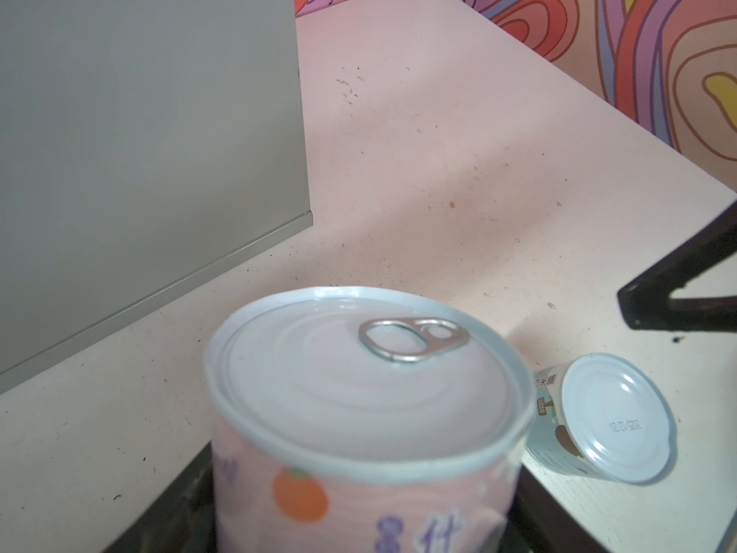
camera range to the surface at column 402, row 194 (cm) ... 34.6
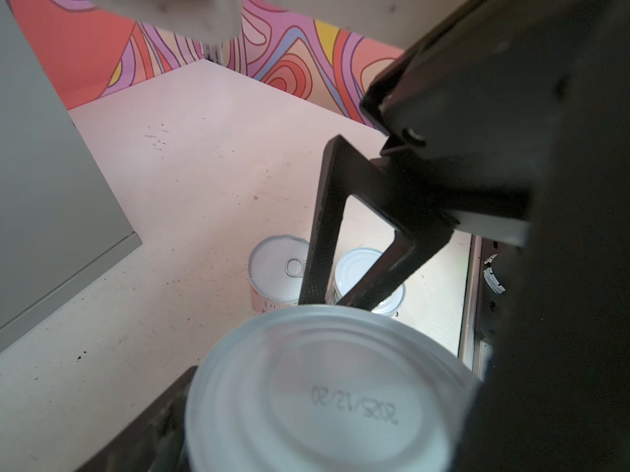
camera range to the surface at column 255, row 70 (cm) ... 69.8
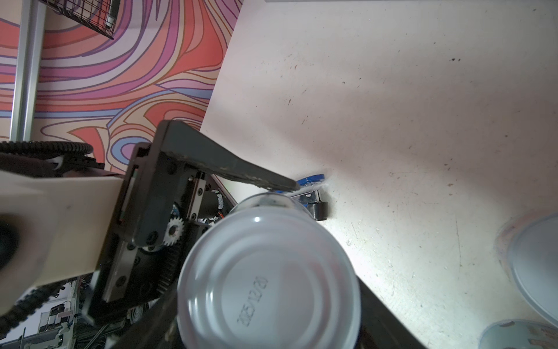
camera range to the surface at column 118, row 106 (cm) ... 54.3
